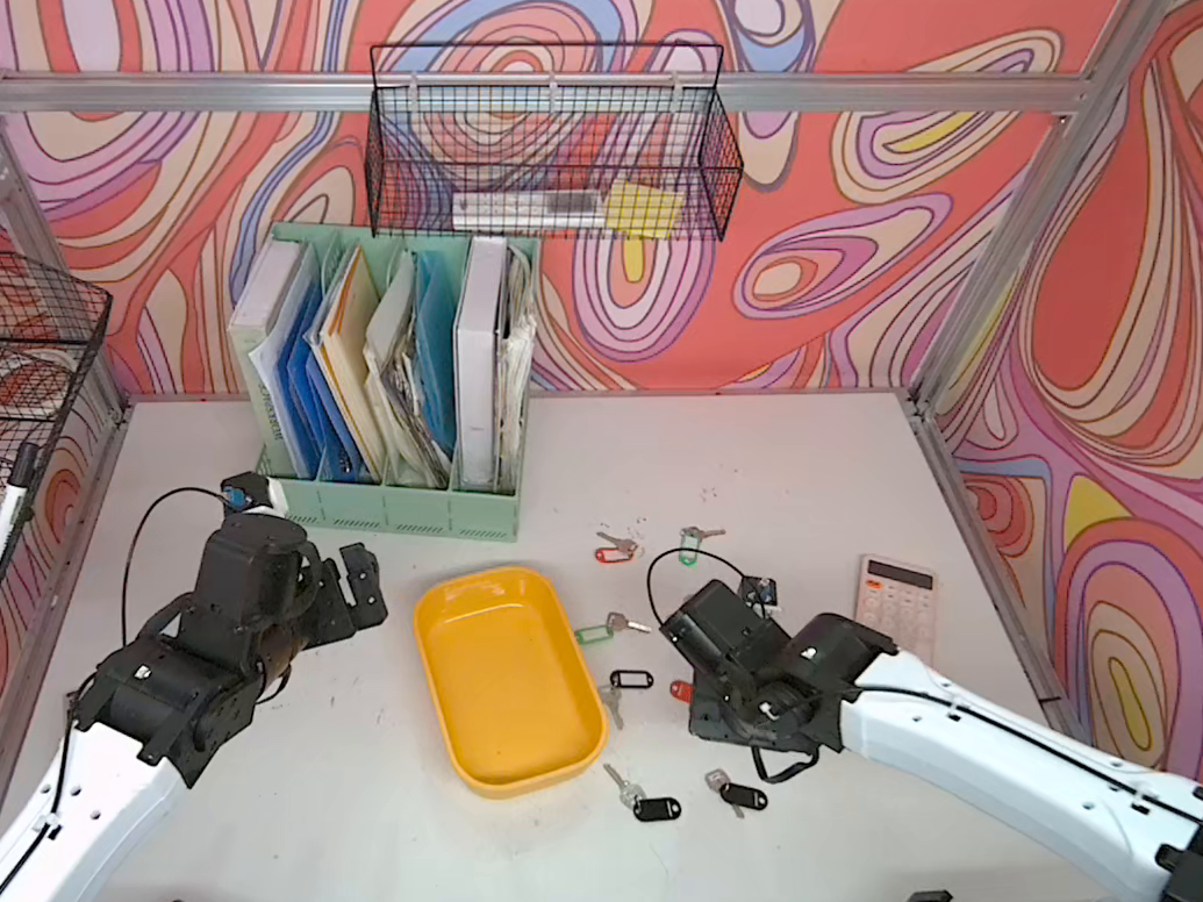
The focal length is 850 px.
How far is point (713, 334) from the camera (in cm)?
119.6
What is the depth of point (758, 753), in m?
0.706
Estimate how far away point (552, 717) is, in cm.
91.4
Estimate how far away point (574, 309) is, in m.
1.164
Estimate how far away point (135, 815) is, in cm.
47.1
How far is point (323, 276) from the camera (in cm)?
99.0
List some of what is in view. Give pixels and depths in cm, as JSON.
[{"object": "documents and folders", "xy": [371, 367], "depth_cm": 94.7}]
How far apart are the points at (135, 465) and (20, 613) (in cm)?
25.0
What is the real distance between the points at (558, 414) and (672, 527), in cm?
26.2
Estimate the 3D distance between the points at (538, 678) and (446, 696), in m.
0.104
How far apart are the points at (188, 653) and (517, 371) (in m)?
0.516
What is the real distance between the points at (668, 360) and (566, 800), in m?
0.639
